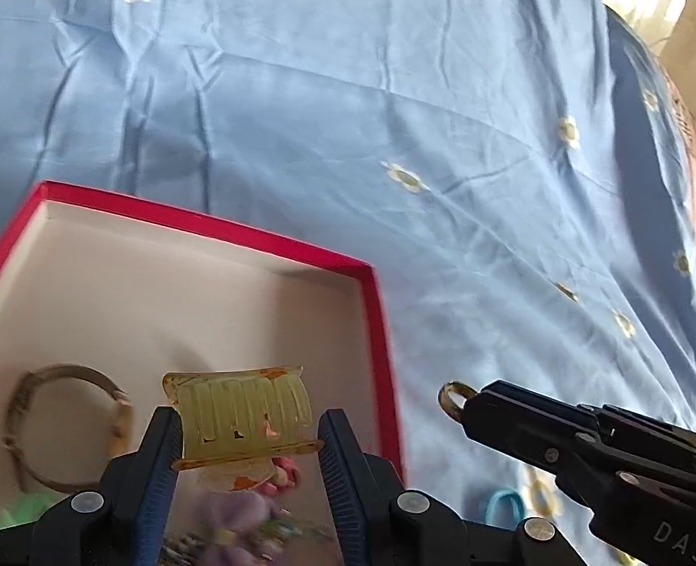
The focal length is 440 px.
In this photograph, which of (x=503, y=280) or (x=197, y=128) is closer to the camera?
(x=197, y=128)

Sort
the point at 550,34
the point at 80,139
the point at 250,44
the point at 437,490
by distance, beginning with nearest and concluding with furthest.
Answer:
the point at 437,490 < the point at 80,139 < the point at 250,44 < the point at 550,34

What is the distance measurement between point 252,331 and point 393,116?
318 millimetres

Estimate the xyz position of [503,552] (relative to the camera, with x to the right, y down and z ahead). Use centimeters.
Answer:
(3.3, 5.0, 6.9)

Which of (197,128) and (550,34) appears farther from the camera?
(550,34)

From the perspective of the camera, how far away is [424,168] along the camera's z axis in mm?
449

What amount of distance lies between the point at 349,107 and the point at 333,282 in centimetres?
23.7

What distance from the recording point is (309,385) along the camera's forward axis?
0.228 m

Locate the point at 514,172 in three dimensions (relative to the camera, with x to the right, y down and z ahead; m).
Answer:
(0.217, -0.140, 0.518)

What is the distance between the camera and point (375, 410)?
224 mm

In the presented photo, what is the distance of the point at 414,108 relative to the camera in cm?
46.5

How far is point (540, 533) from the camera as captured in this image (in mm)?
69

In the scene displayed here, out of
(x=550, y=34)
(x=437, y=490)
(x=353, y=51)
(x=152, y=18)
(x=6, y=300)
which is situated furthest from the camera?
(x=550, y=34)

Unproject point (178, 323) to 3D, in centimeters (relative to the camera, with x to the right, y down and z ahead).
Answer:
(-8.9, 2.1, 21.6)

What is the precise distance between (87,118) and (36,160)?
60mm

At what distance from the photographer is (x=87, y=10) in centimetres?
27.8

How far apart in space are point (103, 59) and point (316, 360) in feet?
1.047

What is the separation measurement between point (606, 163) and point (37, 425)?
2.613ft

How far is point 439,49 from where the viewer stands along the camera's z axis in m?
0.471

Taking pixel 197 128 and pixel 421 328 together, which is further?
pixel 197 128

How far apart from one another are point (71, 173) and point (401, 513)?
322 millimetres

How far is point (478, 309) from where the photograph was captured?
331 mm

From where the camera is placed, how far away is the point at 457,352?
29.9 centimetres
